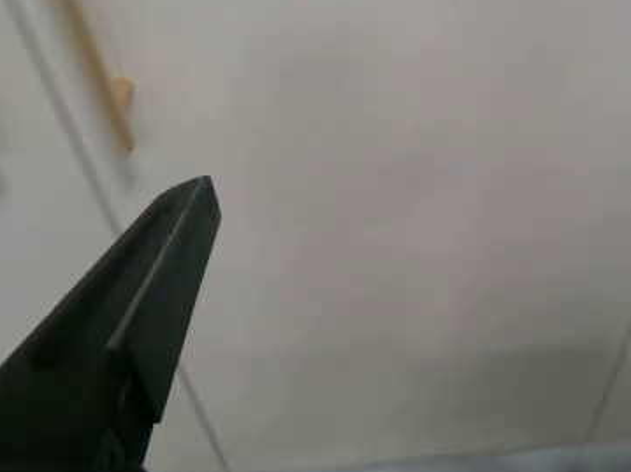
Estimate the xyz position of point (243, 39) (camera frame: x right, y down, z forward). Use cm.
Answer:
(-3.4, -9.7, 28.3)

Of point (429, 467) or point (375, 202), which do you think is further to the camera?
point (429, 467)

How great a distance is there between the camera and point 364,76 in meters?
0.296

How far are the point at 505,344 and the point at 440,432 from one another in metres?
0.164

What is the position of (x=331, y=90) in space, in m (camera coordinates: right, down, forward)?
(0.009, -0.078, 0.302)

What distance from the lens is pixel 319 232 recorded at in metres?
0.377

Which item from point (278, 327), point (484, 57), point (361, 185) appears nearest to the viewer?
point (484, 57)

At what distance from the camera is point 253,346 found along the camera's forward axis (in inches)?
18.38

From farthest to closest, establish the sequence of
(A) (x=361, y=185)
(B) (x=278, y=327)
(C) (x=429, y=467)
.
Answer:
(C) (x=429, y=467), (B) (x=278, y=327), (A) (x=361, y=185)

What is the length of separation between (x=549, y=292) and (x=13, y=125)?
0.372 meters

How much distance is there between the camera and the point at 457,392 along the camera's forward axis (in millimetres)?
530

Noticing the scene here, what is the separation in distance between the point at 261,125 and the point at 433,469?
0.592 m

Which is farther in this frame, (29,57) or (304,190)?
(304,190)

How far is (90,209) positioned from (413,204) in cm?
19.7

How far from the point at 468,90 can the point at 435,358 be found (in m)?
0.265

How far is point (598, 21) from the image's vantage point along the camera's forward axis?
27.3 cm

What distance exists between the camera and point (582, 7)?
268mm

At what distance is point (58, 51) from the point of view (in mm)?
288

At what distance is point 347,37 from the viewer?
11.09 inches

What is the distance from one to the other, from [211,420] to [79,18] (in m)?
0.389

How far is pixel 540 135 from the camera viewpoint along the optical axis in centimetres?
32.3

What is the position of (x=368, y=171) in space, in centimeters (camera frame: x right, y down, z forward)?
(3.3, -3.9, 34.1)

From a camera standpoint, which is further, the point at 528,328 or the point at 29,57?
the point at 528,328
